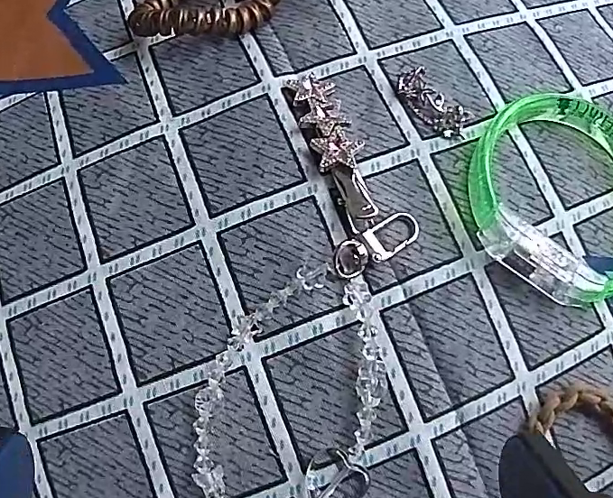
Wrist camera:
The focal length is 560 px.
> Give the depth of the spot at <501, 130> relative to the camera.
roughly 7.2in
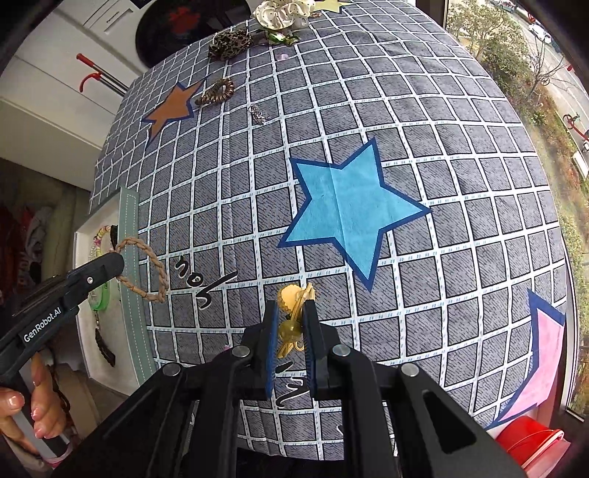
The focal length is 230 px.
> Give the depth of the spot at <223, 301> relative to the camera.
roughly 8.3in
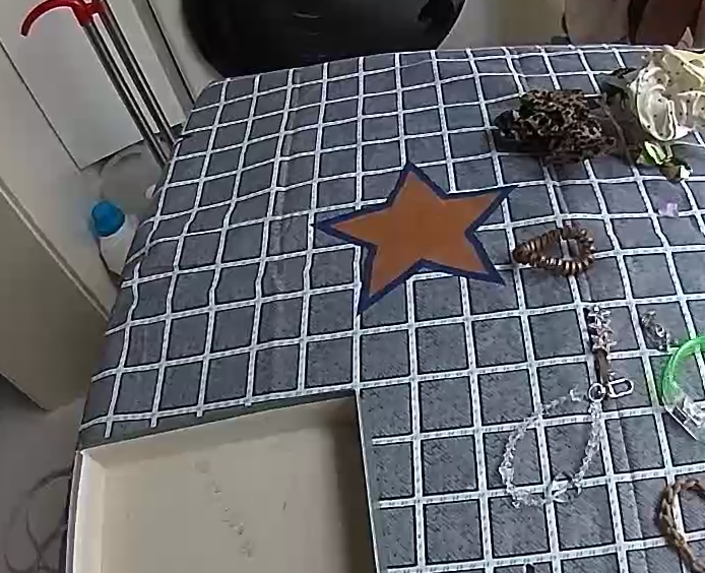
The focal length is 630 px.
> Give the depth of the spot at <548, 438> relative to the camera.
roughly 14.6in
